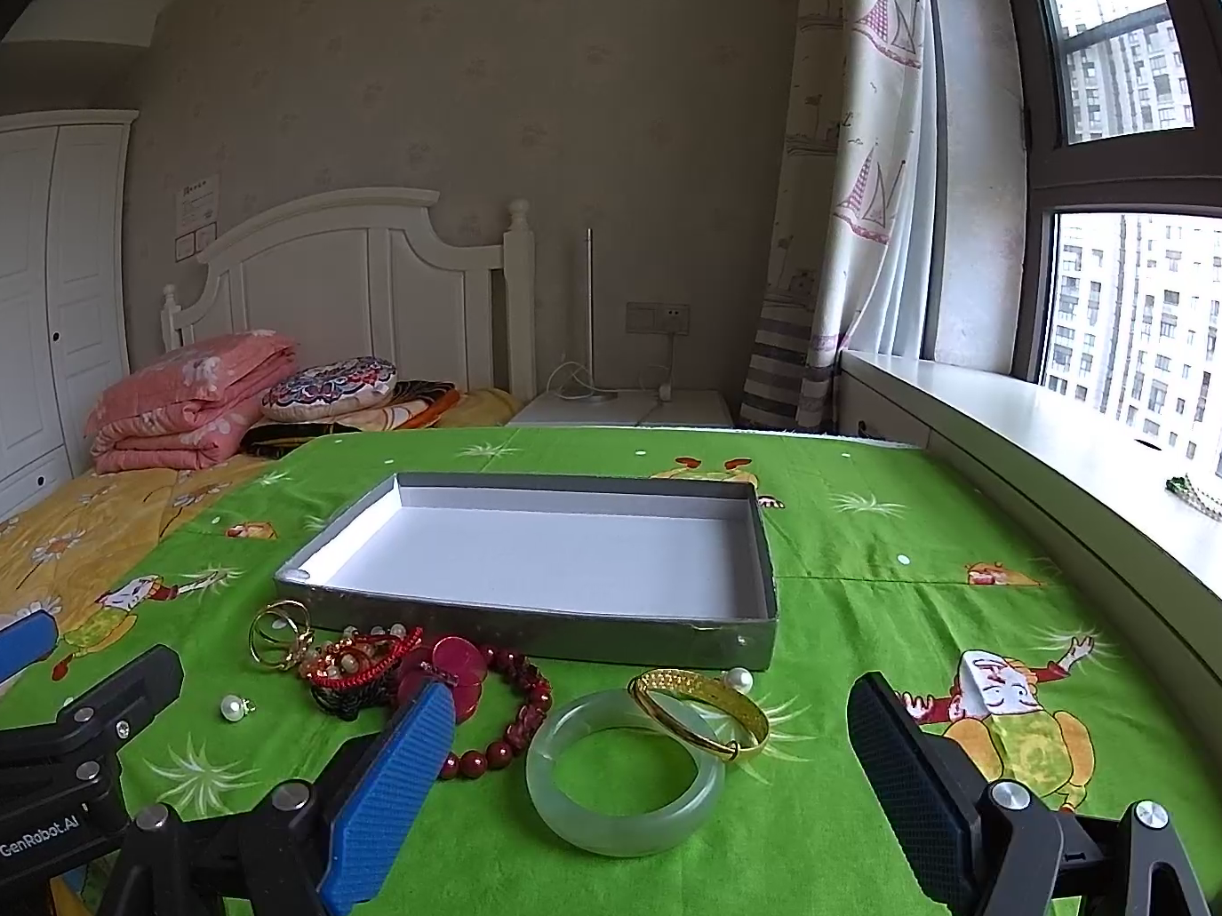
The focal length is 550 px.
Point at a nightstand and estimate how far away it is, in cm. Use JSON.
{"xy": [636, 407], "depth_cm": 132.2}
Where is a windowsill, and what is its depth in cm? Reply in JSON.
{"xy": [1071, 439], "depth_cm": 48.9}
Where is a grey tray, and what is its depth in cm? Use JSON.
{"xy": [636, 571], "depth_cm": 35.2}
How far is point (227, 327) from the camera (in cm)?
140.6
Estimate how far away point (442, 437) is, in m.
0.617
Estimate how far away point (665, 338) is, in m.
1.461
